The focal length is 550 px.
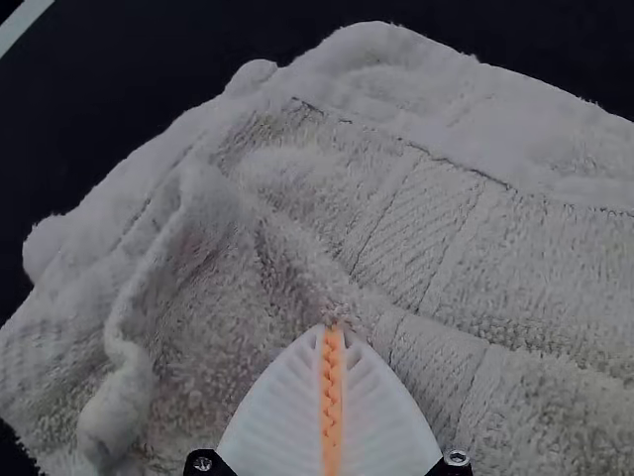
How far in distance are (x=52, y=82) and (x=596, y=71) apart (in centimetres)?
31.0

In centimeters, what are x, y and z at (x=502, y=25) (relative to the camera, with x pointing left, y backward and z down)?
(-6.6, -17.6, -8.3)

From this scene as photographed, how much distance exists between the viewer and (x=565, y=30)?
6.60 inches

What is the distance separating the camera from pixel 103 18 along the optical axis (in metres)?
0.326

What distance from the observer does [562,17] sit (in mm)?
172

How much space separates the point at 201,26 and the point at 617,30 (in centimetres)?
19.8

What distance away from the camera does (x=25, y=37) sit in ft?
1.318

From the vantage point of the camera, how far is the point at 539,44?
0.547 feet

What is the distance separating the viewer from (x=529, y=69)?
161mm

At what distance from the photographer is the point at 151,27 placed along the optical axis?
0.277 meters

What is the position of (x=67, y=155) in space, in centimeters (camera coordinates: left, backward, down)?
(12.4, -23.4, -4.6)

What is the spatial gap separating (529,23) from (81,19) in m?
0.331

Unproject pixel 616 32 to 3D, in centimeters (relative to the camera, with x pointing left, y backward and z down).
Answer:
(-10.9, -15.9, -8.1)

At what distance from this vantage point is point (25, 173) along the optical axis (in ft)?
0.809

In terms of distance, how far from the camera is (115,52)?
279 mm
